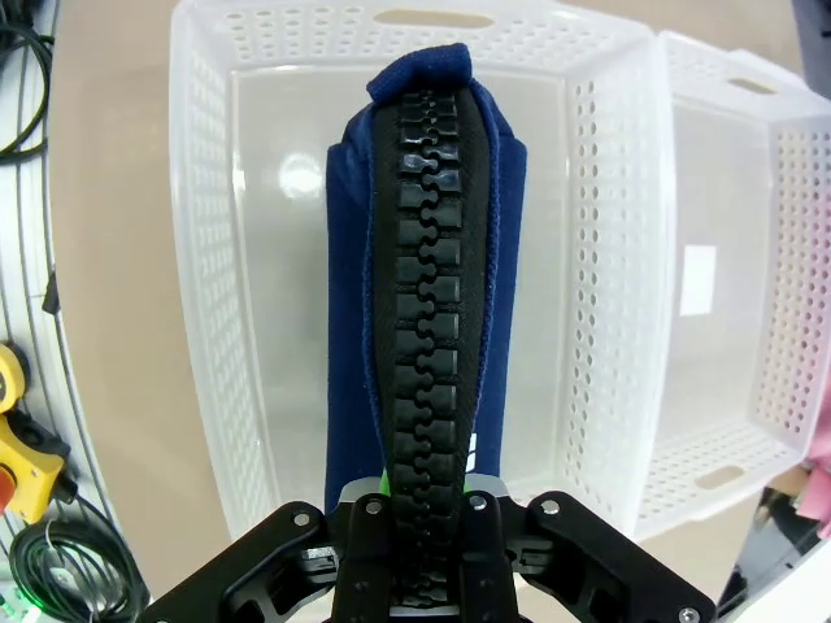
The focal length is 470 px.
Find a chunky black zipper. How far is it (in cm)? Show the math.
Location: (431, 139)
Endpoints: (375, 348), (479, 348)
Span in pixels = 479 - 375 = 104 px
Physical span ≈ 2.0 cm
Depth = focal length · physical span / span in pixels = 470 · 2.0 / 104 = 9.0 cm
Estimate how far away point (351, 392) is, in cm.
14.8
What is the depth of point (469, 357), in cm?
9.1
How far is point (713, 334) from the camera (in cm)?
31.9
